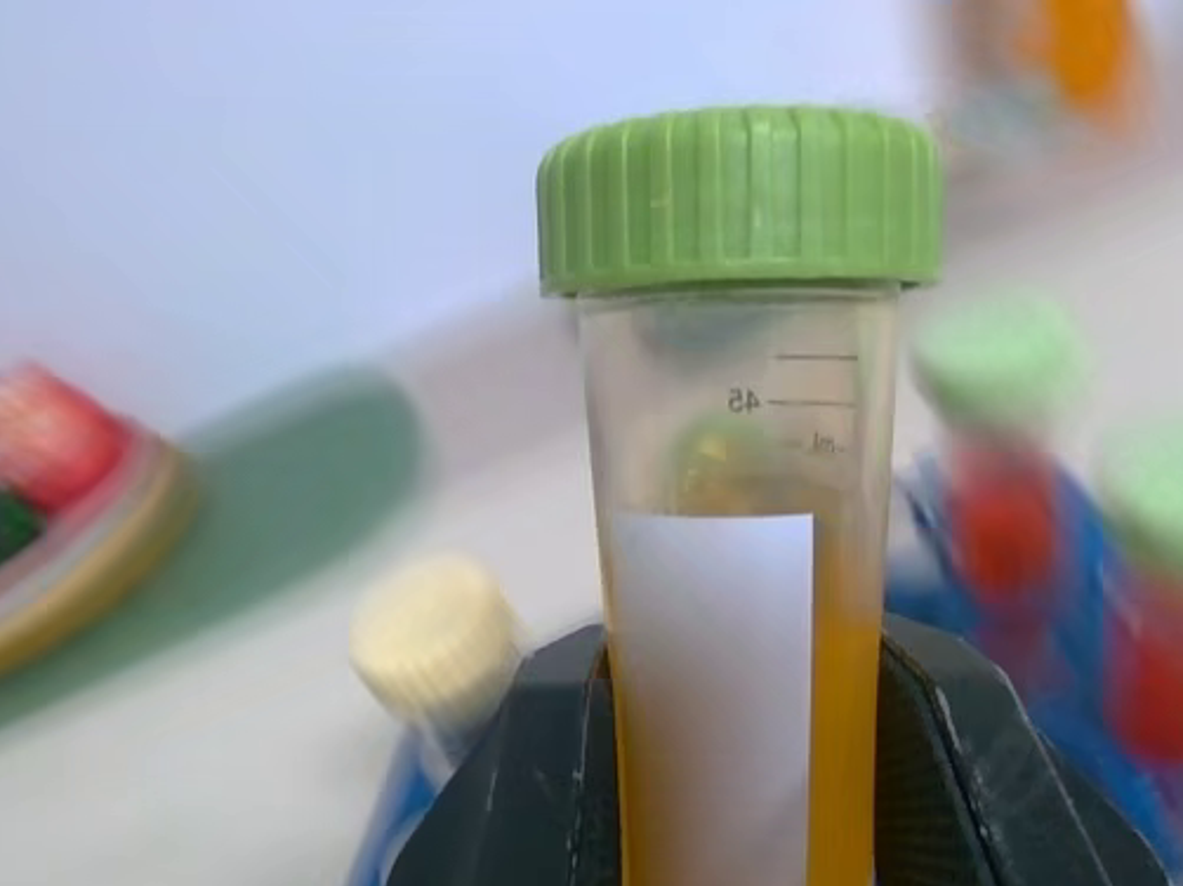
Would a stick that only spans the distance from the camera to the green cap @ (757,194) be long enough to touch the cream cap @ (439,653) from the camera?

no

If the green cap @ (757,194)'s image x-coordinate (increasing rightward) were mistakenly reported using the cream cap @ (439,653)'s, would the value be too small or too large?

too small

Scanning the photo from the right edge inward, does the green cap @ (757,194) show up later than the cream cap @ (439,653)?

no

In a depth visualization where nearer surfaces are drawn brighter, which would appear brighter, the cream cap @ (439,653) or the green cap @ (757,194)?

the green cap

